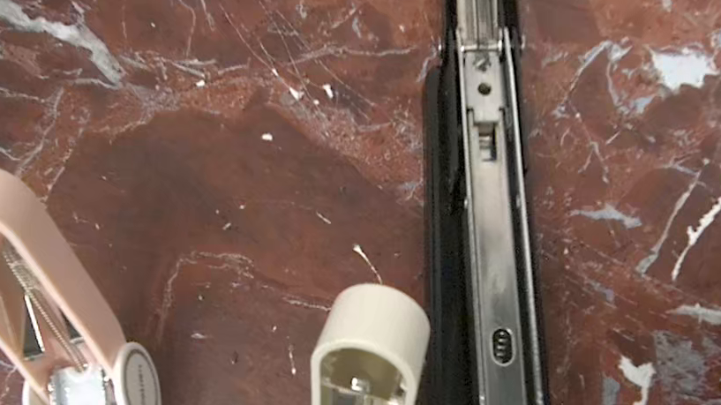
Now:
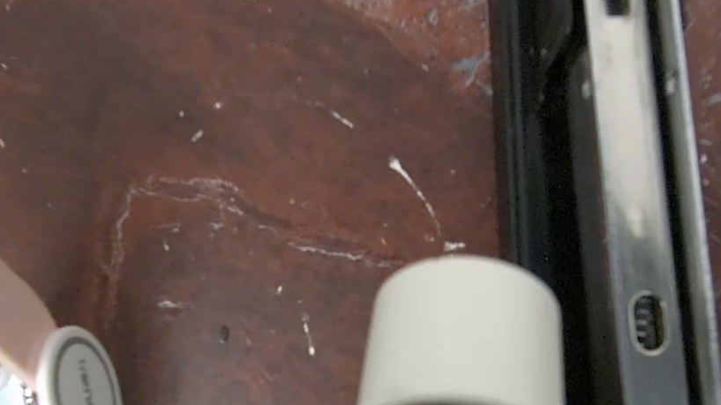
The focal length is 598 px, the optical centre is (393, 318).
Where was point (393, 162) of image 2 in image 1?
[355, 247]
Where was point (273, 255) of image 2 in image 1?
[271, 305]
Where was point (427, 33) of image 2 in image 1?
[382, 165]
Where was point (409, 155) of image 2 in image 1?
[367, 243]
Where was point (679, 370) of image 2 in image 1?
[521, 375]
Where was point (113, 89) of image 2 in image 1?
[174, 194]
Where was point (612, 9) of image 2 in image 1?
[488, 156]
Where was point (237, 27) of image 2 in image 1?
[258, 158]
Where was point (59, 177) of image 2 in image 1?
[133, 250]
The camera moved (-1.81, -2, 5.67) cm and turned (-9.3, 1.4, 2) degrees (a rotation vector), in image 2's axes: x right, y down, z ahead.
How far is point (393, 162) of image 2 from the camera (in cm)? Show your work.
Match in image 1: (355, 247)
Lens distortion: small, but non-square pixels can throw off triangulation
Estimated depth ~ 13.0 cm
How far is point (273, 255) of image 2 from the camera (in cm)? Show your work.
Match in image 1: (271, 305)
Lens distortion: small
Corrected for the turn = (271, 305) rotated by (9.3, -1.4, -2) degrees = (251, 211)
Disparity in y = 211 - 255 = -44 px
Pixels from centre = 211 - 318 = -107 px
Depth = (focal length * move down - pixels from centre * move ahead) / disparity = (598 * (-2) - (-107) * 5.67) / (-44) = (-1196 - (-606.69)) / (-44) = -589.31 / (-44) = 13.4 cm
